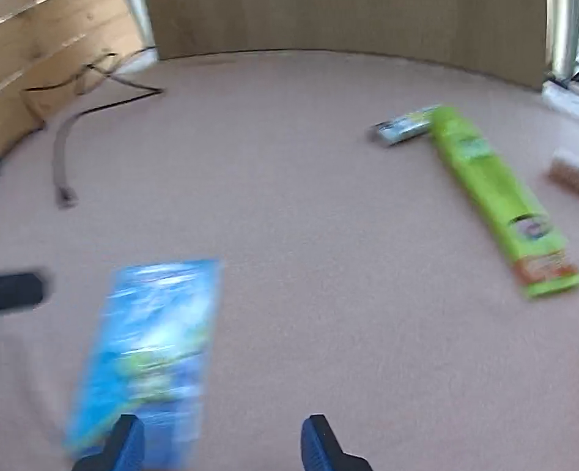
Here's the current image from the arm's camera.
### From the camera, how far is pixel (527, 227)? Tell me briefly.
7.5 in from the camera.

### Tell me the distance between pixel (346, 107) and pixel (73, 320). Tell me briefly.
10.8 in

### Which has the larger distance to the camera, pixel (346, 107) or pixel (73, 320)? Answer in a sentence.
Pixel (346, 107), it's more distant.

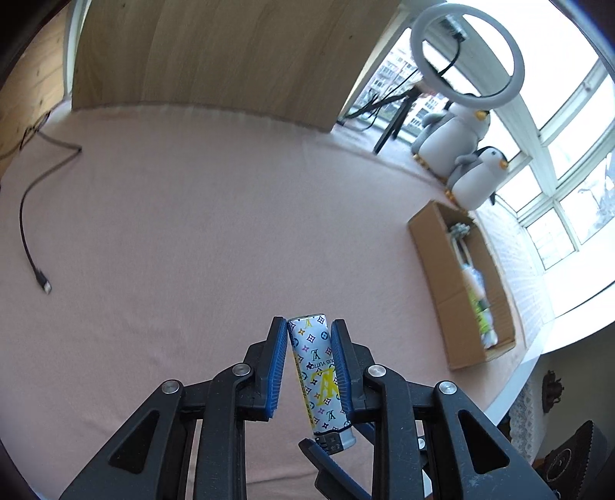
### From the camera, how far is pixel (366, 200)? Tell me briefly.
14.1 in from the camera.

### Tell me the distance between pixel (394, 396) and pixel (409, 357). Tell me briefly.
8.8 in

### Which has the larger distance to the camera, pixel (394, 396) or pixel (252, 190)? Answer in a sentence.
Pixel (252, 190), it's more distant.

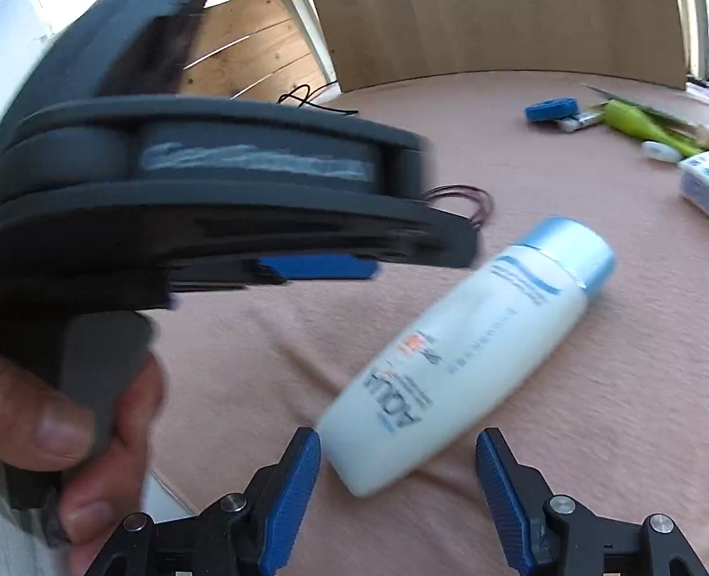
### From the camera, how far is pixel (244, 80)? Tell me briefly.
19.8 in from the camera.

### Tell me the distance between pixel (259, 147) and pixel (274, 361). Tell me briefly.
5.9 in

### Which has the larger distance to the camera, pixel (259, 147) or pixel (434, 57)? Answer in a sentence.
Pixel (434, 57), it's more distant.

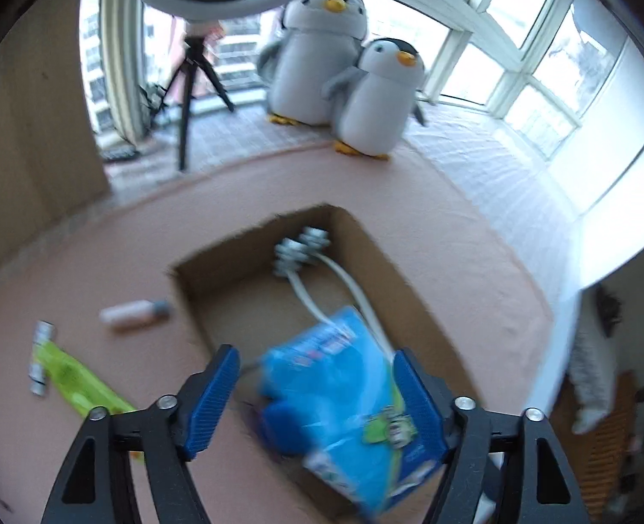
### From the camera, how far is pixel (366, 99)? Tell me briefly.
13.2 in from the camera.

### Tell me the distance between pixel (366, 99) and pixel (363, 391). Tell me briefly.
14.9 in

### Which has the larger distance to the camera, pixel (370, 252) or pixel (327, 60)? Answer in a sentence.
Pixel (327, 60), it's more distant.

